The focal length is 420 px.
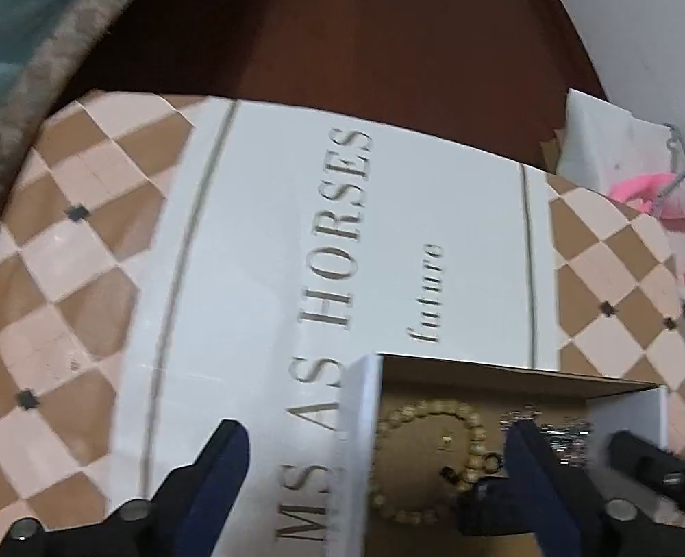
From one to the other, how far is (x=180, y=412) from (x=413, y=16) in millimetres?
1248

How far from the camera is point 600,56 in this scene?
3.325ft

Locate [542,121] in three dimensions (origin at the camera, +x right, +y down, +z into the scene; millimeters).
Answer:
(543, -446, 1011)

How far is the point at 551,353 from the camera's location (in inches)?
10.23

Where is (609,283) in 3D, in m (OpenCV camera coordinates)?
(0.215, 0.001, 0.291)

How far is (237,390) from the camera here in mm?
219

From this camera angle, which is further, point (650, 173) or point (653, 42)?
point (653, 42)

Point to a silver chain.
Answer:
[561,433]

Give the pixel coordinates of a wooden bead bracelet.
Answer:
(420,464)

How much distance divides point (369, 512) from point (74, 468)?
17.2 centimetres

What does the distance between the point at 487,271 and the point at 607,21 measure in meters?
1.292

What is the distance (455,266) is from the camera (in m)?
0.268

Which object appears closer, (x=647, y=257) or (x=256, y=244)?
(x=256, y=244)

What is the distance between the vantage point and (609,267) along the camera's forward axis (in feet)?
0.971

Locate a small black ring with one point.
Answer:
(490, 465)

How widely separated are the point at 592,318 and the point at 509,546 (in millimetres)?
177

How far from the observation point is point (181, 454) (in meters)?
0.201

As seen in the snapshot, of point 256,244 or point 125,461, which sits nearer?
point 125,461

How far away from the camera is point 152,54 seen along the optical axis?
0.854m

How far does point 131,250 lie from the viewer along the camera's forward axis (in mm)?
234
